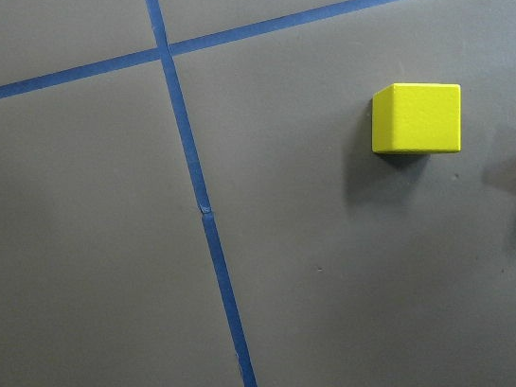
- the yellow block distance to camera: 314 mm
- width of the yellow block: 64 mm
